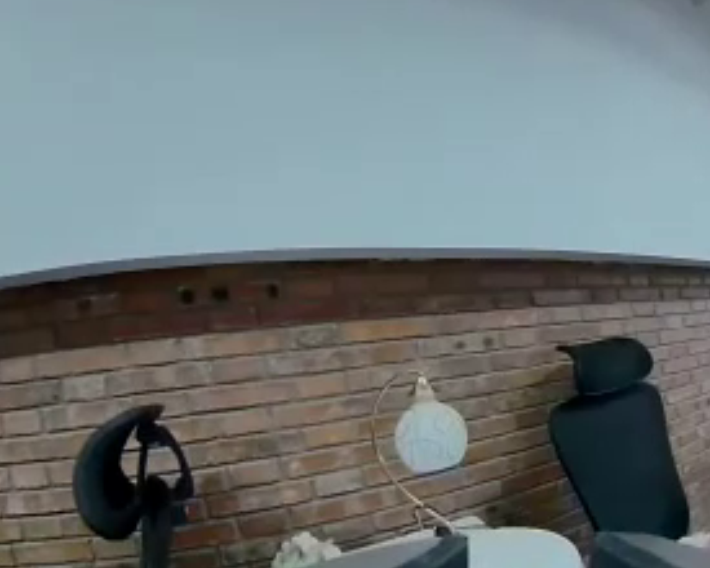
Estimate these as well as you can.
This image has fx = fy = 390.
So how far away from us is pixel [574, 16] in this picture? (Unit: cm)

118.6 cm.

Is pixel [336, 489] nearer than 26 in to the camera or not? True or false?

False.

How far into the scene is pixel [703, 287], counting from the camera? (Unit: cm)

117.6 cm.

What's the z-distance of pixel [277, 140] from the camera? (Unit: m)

0.894 m.

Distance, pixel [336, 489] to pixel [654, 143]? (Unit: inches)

60.4 in.

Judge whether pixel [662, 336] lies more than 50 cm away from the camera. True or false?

True.

